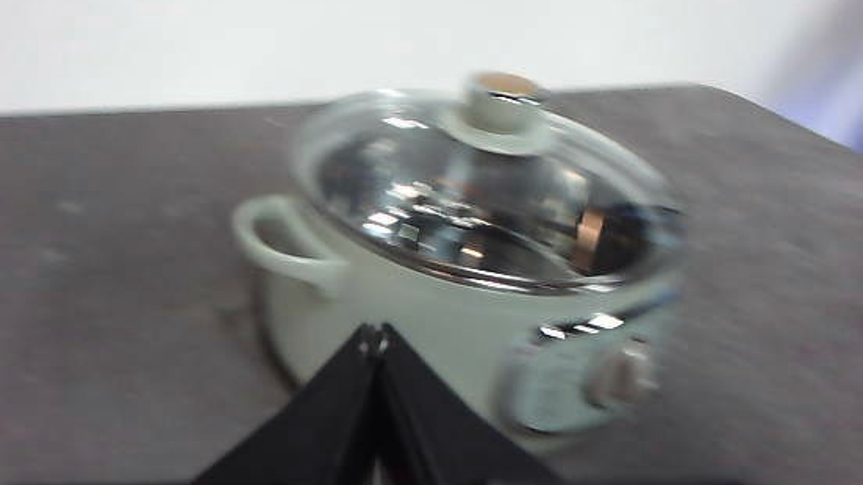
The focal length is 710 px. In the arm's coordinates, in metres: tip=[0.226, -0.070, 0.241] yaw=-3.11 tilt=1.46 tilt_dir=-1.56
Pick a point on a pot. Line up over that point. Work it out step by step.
Pot: pixel (530, 324)
Spot straight below the gripper: below the picture
Gap right in the picture ≈ 0.088 m
Gap up in the picture ≈ 0.164 m
Picture right, in the arm's axes = (cos(yaw), sin(yaw)) = (cos(-3.11), sin(-3.11)) = (-1.000, -0.032)
Picture up, in the arm's axes = (-sin(yaw), cos(yaw)) = (0.032, -1.000)
Move = gap right × picture right + gap up × picture up = 0.088 × (-1.000, -0.032) + 0.164 × (0.032, -1.000) = (-0.083, -0.167) m
Target = tip + move = (0.226, -0.070) + (-0.083, -0.167) = (0.143, -0.237) m
Distance to move = √((-0.083)² + (-0.167)²) = 0.186 m
Lined up before the move (within 0.02 m)? 0.186 ≥ 0.02, so no
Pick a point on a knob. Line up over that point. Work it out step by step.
Knob: pixel (621, 379)
Spot straight below the gripper: below the picture
Gap right in the picture ≈ 0.143 m
Gap up in the picture ≈ 0.172 m
Picture right, in the arm's axes = (cos(yaw), sin(yaw)) = (cos(-3.11), sin(-3.11)) = (-1.000, -0.032)
Picture up, in the arm's axes = (-sin(yaw), cos(yaw)) = (0.032, -1.000)
Move = gap right × picture right + gap up × picture up = 0.143 × (-1.000, -0.032) + 0.172 × (0.032, -1.000) = (-0.137, -0.177) m
Target = tip + move = (0.226, -0.070) + (-0.137, -0.177) = (0.089, -0.247) m
Distance to move = √((-0.137)² + (-0.177)²) = 0.224 m
Lined up before the move (within 0.02 m)? 0.224 ≥ 0.02, so no
